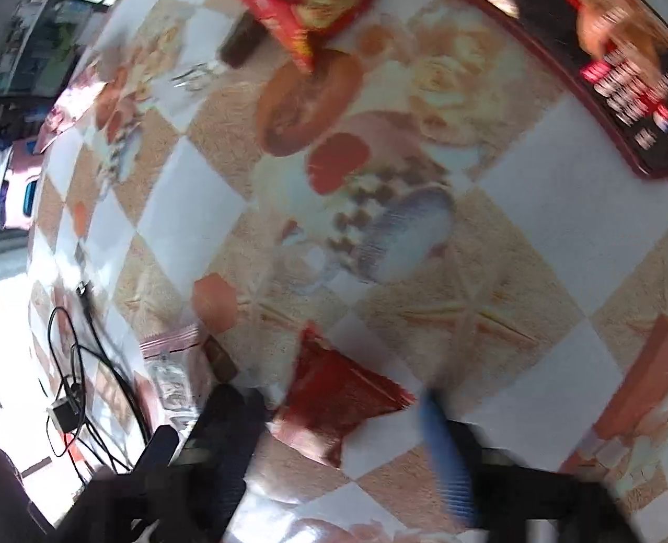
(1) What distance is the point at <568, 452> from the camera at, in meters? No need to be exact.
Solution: 0.09
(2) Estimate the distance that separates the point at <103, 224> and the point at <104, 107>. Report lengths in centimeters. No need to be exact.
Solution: 8
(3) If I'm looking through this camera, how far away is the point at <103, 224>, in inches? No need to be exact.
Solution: 7
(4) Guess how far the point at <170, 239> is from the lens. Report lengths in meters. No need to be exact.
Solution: 0.14
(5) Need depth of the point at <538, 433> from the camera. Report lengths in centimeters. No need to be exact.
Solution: 9
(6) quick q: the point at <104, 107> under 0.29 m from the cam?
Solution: Yes.
